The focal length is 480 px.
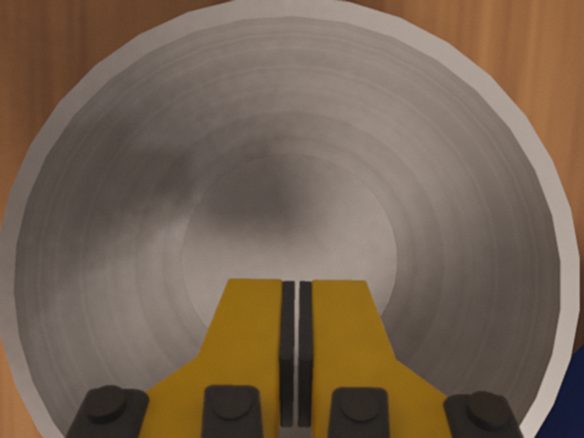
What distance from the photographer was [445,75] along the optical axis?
0.075m

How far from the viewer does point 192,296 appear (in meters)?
0.110

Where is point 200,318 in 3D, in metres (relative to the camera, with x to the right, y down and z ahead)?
(-0.021, 0.023, 0.110)

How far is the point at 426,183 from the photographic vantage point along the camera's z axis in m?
0.098

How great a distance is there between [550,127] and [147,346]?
0.103m

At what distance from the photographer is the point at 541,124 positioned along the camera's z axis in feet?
0.357

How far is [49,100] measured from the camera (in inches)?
4.31

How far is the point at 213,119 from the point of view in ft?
0.316

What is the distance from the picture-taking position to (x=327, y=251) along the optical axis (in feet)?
0.356

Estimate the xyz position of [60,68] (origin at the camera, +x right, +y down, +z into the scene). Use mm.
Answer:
(-53, -34, 109)

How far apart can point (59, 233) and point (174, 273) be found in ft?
0.094

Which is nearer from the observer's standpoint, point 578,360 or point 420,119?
point 420,119

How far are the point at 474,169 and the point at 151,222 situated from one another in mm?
67

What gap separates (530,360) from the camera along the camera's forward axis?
0.082 metres

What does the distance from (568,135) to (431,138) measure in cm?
4.1

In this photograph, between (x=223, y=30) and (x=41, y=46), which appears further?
(x=41, y=46)
